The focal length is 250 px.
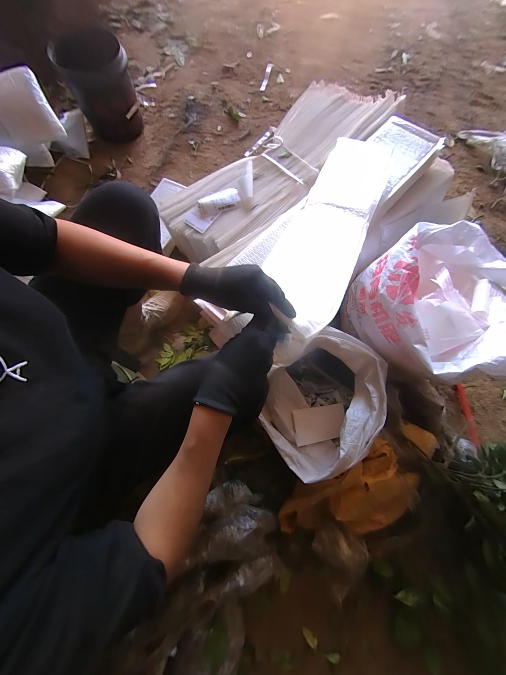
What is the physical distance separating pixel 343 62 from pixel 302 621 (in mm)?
2041

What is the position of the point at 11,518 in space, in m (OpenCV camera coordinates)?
(-0.173, 0.130, 0.179)

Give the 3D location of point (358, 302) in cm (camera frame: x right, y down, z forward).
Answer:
(25.4, -8.5, 59.9)

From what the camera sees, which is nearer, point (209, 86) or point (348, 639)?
point (348, 639)

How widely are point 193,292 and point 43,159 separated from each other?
1030 millimetres

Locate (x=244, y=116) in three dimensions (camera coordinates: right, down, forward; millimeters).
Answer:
(-36, -974, 1094)

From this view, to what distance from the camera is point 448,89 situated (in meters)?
1.10

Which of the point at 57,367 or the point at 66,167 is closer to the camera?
the point at 57,367

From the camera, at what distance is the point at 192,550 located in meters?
0.52

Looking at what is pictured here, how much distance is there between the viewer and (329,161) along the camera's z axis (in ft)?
2.40

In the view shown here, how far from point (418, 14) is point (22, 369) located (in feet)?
7.16

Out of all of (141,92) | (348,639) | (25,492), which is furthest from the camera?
(141,92)

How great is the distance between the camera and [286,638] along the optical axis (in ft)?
1.91

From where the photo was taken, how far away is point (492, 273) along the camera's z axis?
1.564ft

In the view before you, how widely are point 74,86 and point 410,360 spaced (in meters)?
1.44

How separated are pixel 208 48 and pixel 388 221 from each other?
1.22 meters

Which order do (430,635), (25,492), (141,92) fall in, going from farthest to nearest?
(141,92), (430,635), (25,492)

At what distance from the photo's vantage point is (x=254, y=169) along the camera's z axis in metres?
0.80

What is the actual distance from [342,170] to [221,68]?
0.94 meters

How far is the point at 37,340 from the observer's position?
9.95 inches

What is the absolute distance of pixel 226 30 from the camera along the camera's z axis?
1215 mm

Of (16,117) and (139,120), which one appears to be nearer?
(16,117)

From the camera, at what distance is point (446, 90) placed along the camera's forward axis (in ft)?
3.66
